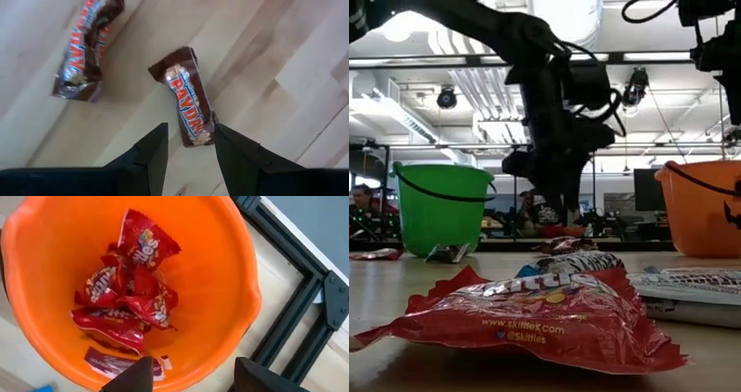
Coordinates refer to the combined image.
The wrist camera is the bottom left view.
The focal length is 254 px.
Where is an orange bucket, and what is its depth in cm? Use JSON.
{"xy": [240, 261], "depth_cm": 19.1}
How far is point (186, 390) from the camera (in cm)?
32.1
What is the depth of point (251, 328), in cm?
33.6
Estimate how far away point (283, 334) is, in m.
0.33
